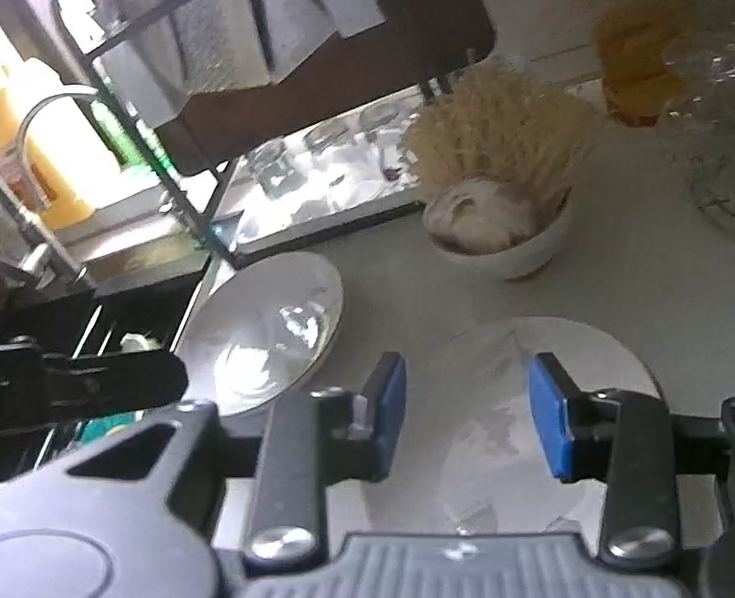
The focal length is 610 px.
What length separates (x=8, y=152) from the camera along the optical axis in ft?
2.72

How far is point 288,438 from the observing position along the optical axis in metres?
0.09

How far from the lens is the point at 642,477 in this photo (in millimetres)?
68

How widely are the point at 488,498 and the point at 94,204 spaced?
812mm

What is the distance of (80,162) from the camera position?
2.944 ft

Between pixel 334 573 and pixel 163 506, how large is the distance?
0.91 inches

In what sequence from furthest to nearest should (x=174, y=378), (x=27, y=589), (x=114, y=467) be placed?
(x=174, y=378) → (x=114, y=467) → (x=27, y=589)

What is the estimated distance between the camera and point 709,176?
43.4 cm

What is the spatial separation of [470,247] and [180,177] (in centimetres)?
44.4

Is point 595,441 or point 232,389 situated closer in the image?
point 595,441

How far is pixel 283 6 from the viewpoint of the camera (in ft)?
1.55

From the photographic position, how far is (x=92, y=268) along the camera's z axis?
89.5cm

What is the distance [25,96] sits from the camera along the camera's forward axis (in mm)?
800

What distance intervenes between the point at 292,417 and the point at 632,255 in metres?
0.41

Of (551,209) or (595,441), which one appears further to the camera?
(551,209)

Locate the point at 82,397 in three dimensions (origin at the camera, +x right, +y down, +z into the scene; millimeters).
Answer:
(-82, 30, 159)

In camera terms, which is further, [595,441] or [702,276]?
[702,276]

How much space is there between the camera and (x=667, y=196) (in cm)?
45.7

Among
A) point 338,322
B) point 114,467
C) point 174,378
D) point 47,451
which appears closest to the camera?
point 114,467

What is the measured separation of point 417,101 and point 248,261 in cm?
26.0

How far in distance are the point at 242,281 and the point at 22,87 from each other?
1.781 ft

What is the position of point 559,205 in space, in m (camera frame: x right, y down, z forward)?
(0.139, -0.067, 0.423)

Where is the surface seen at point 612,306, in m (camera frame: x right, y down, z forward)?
(0.177, 0.008, 0.417)
